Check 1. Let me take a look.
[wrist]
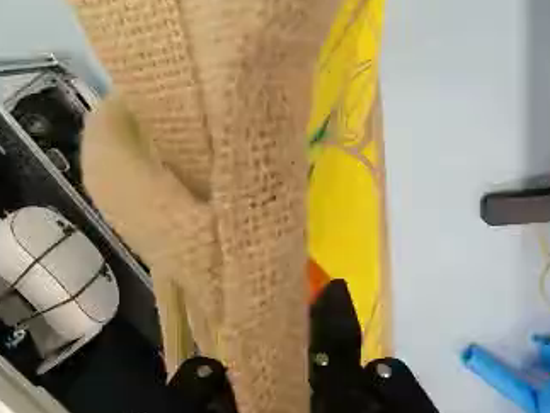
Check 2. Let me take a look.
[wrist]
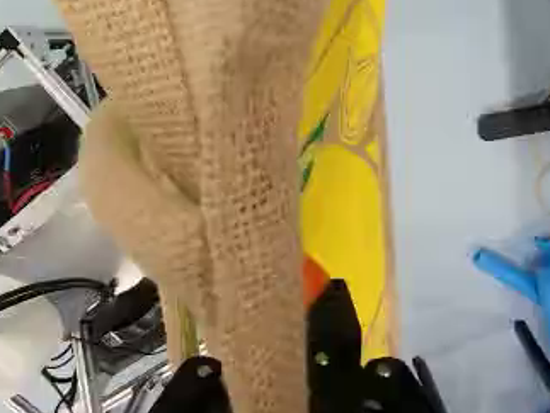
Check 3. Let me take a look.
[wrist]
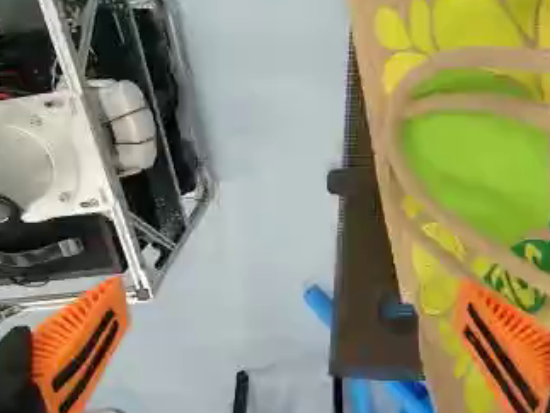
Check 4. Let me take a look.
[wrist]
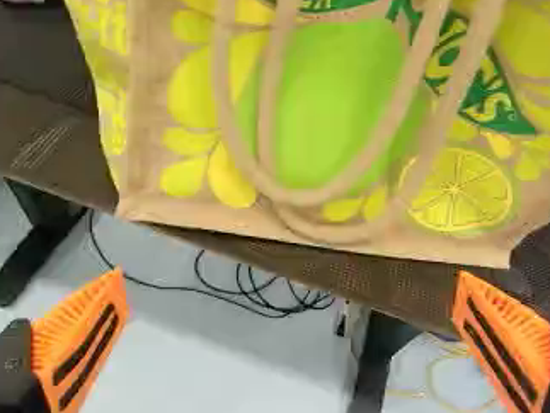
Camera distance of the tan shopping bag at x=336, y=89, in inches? 15.0
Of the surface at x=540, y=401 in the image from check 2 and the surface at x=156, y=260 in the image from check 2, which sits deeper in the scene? surface at x=540, y=401 in the image from check 2
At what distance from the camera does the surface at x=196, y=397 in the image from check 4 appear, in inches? 37.0
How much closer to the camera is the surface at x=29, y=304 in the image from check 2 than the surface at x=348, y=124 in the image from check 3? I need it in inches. 3.7
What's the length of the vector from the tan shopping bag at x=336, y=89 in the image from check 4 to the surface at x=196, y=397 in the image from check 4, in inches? 32.1
